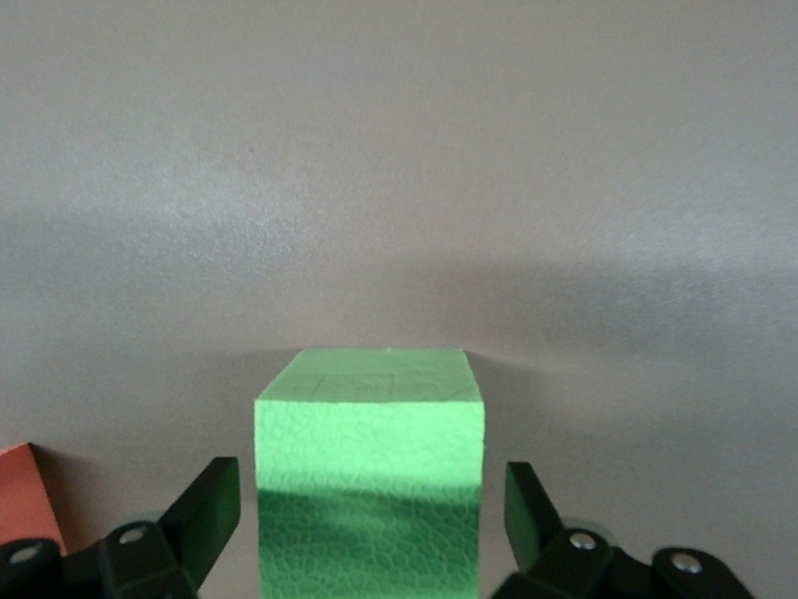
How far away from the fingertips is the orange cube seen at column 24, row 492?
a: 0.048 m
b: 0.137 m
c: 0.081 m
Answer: b
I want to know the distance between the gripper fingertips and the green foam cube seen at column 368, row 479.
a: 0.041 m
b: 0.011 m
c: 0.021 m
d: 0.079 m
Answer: a
